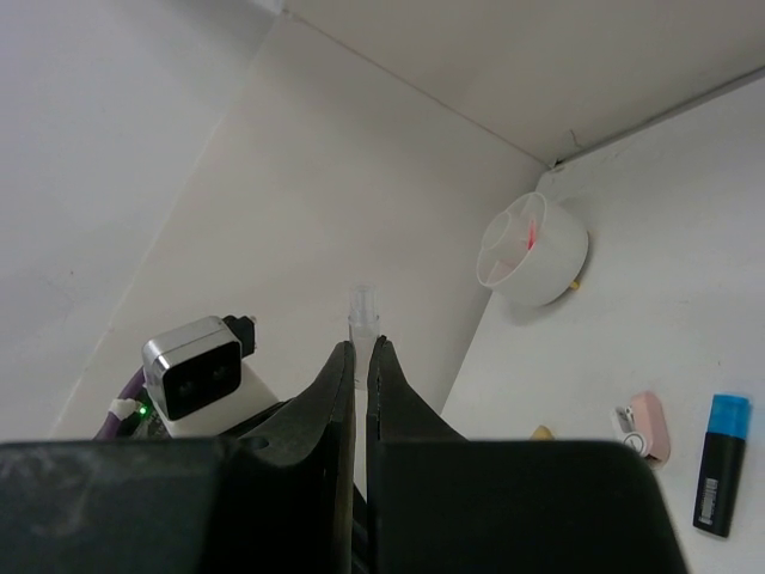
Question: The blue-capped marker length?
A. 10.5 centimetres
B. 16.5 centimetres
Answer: A

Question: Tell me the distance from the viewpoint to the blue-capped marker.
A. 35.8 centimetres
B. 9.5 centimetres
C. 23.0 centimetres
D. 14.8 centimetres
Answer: A

